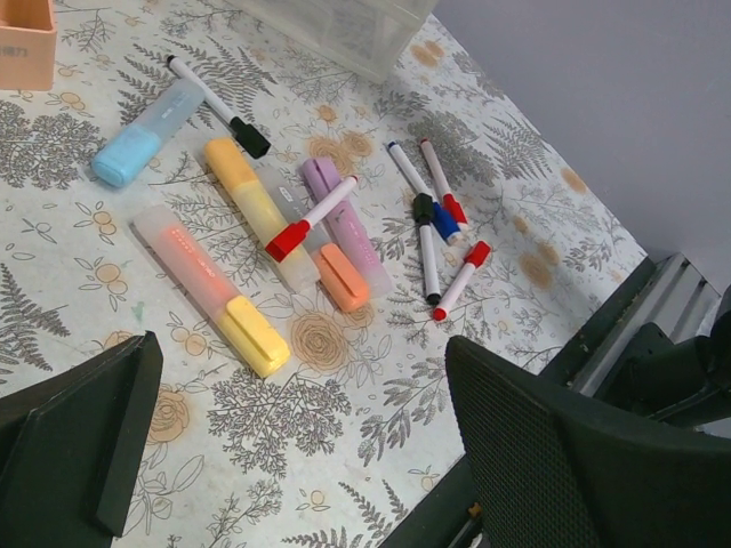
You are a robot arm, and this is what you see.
### Give the horizontal offset in the image from the fingertips to the yellow cap at (249, 331).
0.029 m to the left

### From the fingertips, how far forward (along the gripper axis) is the yellow highlighter at (225, 305)?
about 0.081 m

### Sighting down the gripper, is the yellow highlighter at (225, 305) within 0.05 m of that line? Yes or no?
no

### If the gripper were to line up with the purple highlighter at (320, 171), would it shift left or right?
right

### How distant is the red-capped marker at (474, 259) from the gripper fingertips?
about 0.294 m

